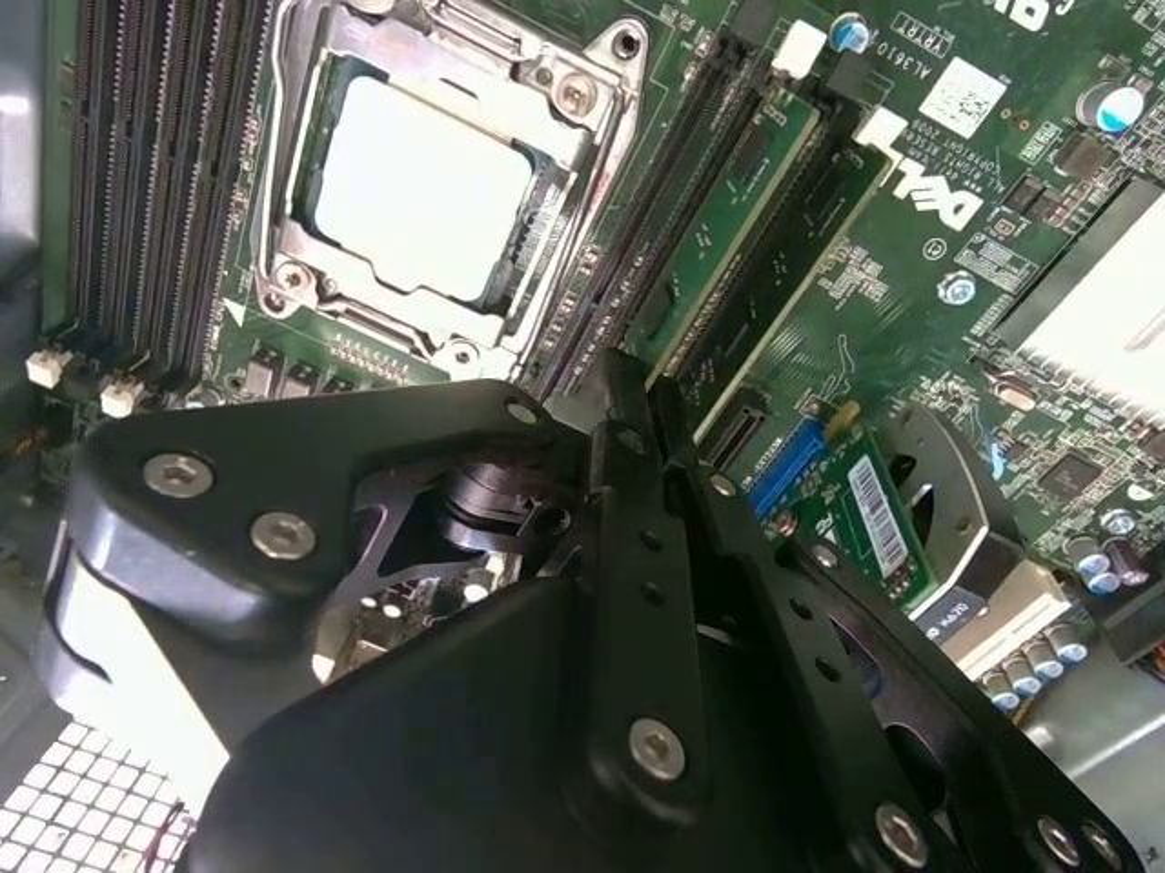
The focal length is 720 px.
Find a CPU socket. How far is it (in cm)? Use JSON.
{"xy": [446, 153], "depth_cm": 15.8}
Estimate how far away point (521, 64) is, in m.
0.148
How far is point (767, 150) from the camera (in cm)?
14.6
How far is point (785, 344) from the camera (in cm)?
18.1
